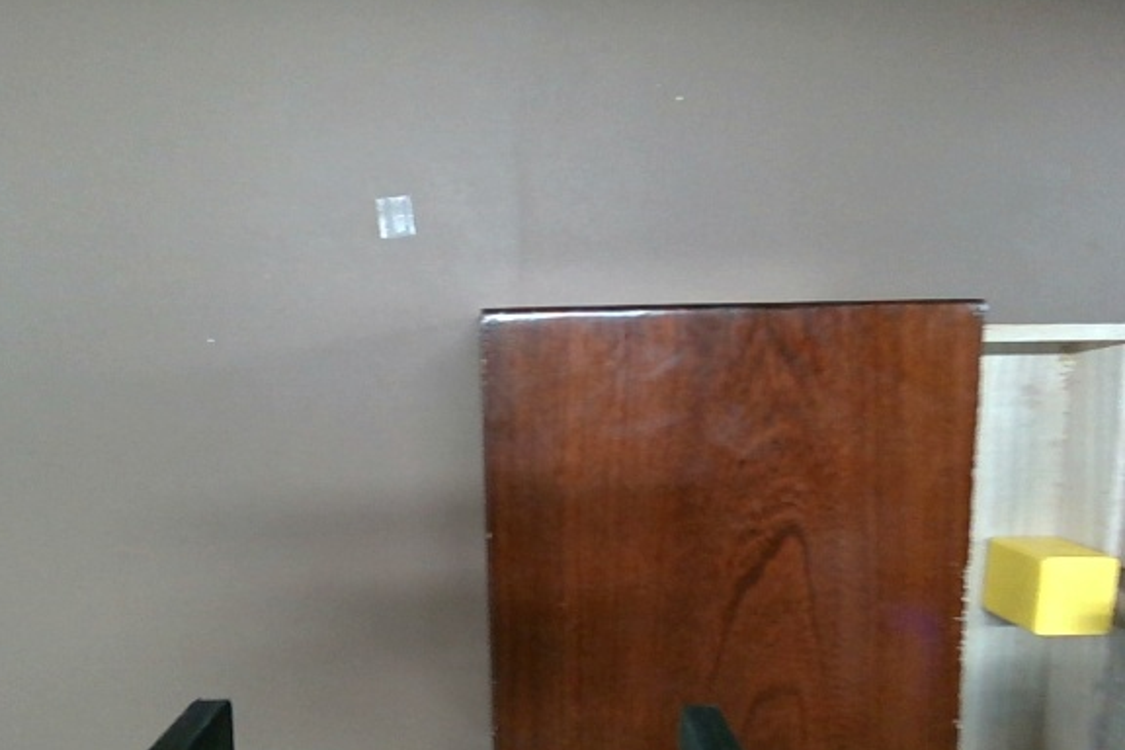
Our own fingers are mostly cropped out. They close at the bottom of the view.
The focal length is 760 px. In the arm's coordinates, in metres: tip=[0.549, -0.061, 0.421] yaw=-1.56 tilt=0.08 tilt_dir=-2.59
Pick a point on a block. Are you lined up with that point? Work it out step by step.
Block: pixel (1049, 584)
Spot straight below the gripper: (469, 430)
Error right in the picture ≈ 0.347 m
Error up in the picture ≈ -0.079 m
Picture right, in the arm's axes = (cos(yaw), sin(yaw)) = (cos(-1.56), sin(-1.56)) = (0.011, -1.000)
Picture up, in the arm's axes = (-sin(yaw), cos(yaw)) = (1.000, 0.011)
Move = error right × picture right + error up × picture up = 0.347 × (0.011, -1.000) + (-0.079) × (1.000, 0.011) = (-0.075, -0.348) m
New position = tip + move = (0.549, -0.061) + (-0.075, -0.348) = (0.474, -0.409) m
Distance to move = √((-0.075)² + (-0.348)²) = 0.356 m
Lined up (within 0.02 m)? 0.356 ≥ 0.02, so no
